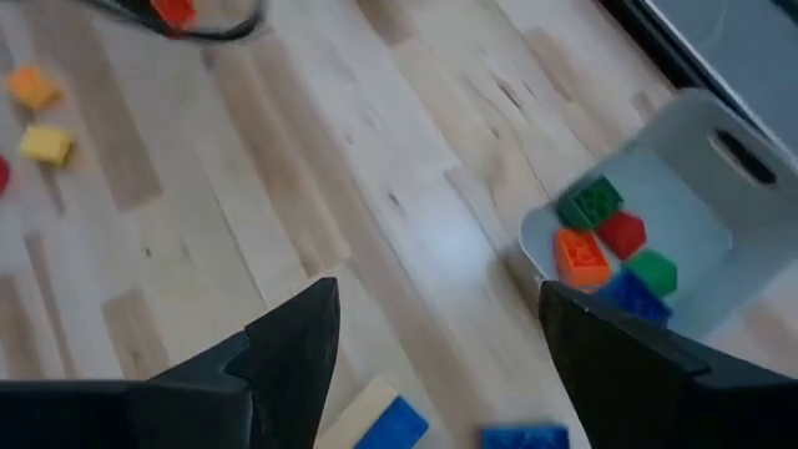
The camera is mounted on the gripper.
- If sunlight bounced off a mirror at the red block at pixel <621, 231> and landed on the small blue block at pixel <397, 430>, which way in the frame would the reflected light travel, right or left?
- left
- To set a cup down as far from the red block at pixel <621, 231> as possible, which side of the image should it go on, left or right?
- left
